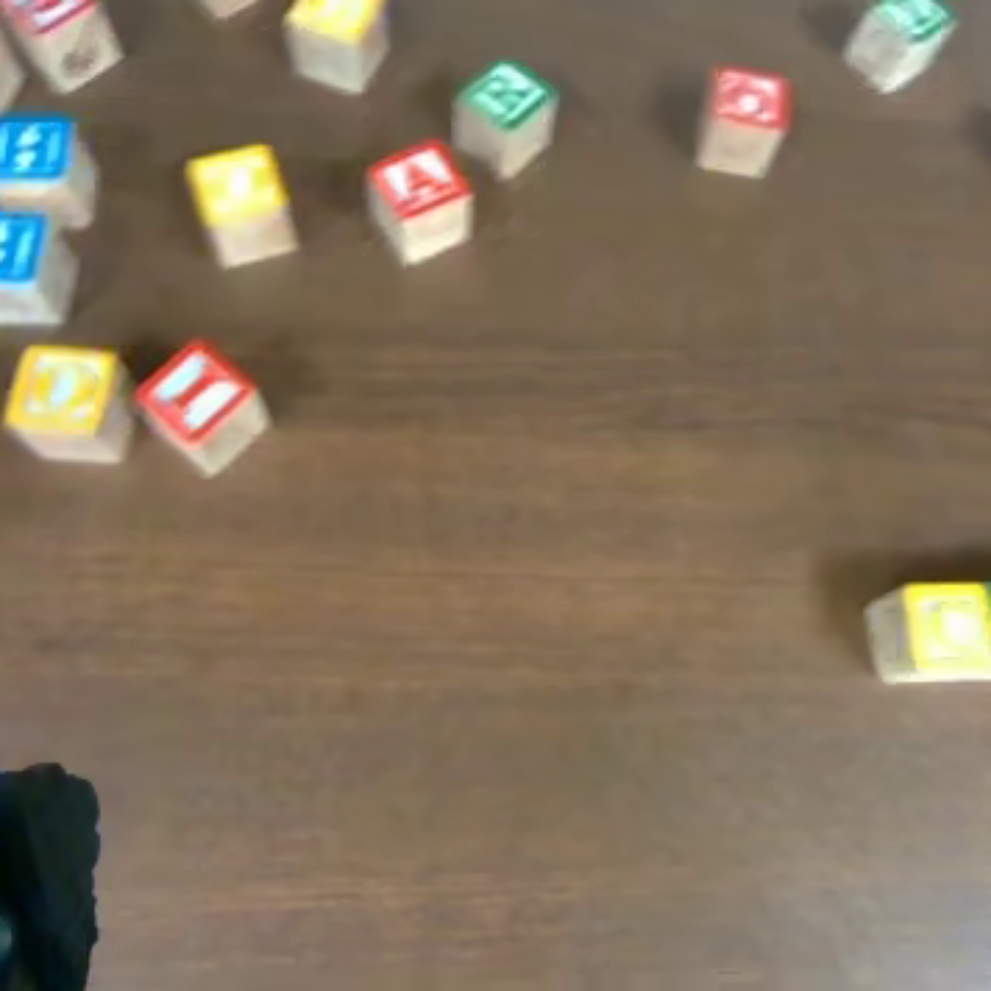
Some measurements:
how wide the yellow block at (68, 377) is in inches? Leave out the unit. 1.3
